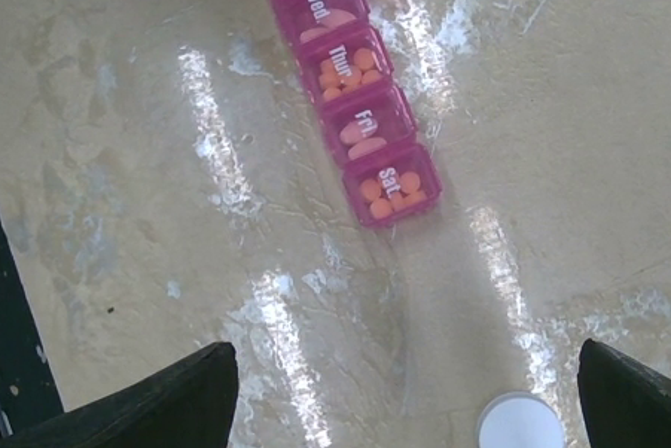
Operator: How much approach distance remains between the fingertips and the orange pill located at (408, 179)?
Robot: 0.119 m
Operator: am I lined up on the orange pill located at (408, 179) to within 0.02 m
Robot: No
